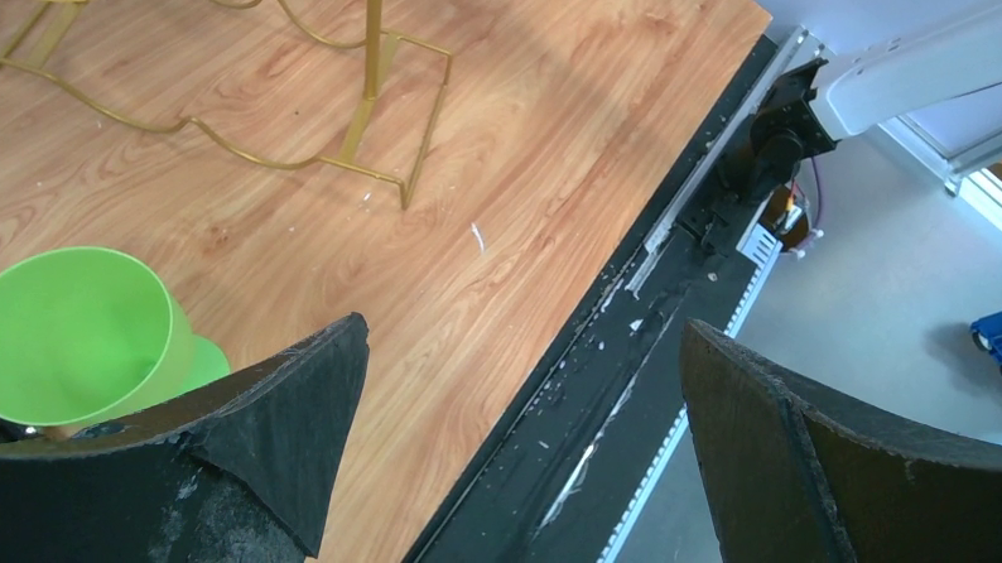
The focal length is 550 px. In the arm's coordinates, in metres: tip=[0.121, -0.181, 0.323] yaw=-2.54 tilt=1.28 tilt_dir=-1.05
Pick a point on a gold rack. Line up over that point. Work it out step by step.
Gold rack: pixel (376, 46)
Where the gripper would land: (413, 429)
Error right in the image ≈ -0.062 m
Error up in the image ≈ 0.269 m
Image right, in the arm's axes = (cos(yaw), sin(yaw)) = (cos(-2.54), sin(-2.54)) = (-0.824, -0.566)
Image up, in the arm's axes = (-sin(yaw), cos(yaw)) = (0.566, -0.824)
Move = error right × image right + error up × image up = -0.062 × (-0.824, -0.566) + 0.269 × (0.566, -0.824) = (0.203, -0.187) m
New position = tip + move = (0.121, -0.181) + (0.203, -0.187) = (0.324, -0.368) m
Length of the move = √(0.203² + (-0.187)²) = 0.276 m
Lined up before the move (within 0.02 m)? 0.276 ≥ 0.02, so no
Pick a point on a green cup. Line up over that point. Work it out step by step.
Green cup: pixel (94, 354)
Where the gripper would land: (413, 429)
Error right in the image ≈ -0.192 m
Error up in the image ≈ 0.026 m
Image right, in the arm's axes = (cos(yaw), sin(yaw)) = (cos(-2.54), sin(-2.54)) = (-0.824, -0.566)
Image up, in the arm's axes = (-sin(yaw), cos(yaw)) = (0.566, -0.824)
Move = error right × image right + error up × image up = -0.192 × (-0.824, -0.566) + 0.026 × (0.566, -0.824) = (0.173, 0.087) m
New position = tip + move = (0.121, -0.181) + (0.173, 0.087) = (0.294, -0.094) m
Length of the move = √(0.173² + 0.087²) = 0.194 m
Lined up before the move (within 0.02 m)? 0.194 ≥ 0.02, so no
